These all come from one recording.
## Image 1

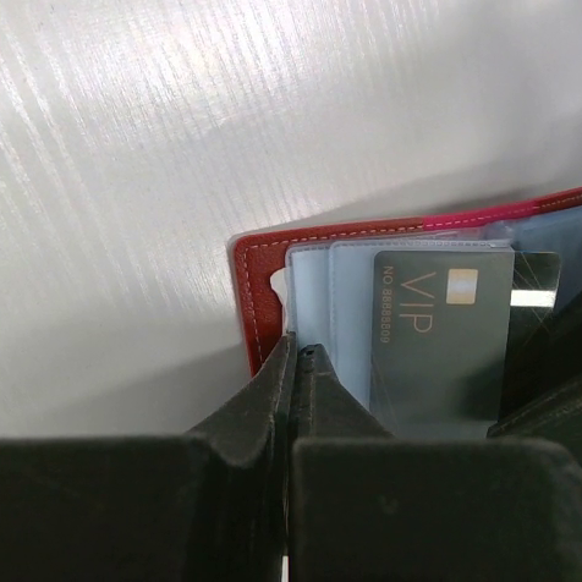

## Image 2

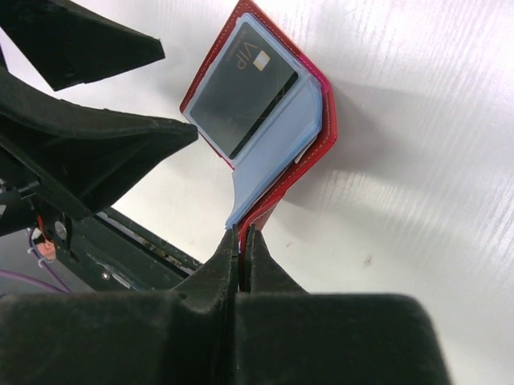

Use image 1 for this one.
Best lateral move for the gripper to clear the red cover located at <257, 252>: right.
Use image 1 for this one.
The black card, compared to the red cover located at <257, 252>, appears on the right side in the image.
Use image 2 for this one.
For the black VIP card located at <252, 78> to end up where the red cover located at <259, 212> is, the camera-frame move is 0 centimetres to the right, 9 centimetres down and 5 centimetres back.
